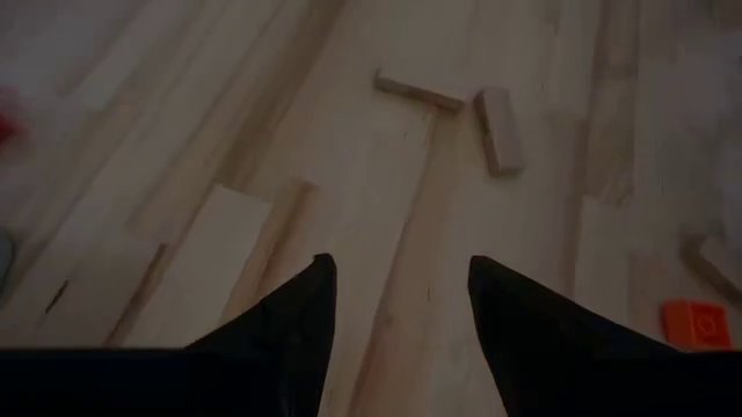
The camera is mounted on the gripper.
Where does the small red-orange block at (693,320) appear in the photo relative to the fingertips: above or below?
below
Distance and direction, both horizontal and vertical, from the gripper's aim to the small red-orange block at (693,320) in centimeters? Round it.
right: 22, down: 11
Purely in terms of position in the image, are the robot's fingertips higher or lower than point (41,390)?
higher
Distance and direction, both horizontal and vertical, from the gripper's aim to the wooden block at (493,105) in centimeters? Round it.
right: 9, up: 3
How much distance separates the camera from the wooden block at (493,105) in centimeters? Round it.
31
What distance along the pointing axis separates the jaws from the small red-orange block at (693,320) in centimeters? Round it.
13
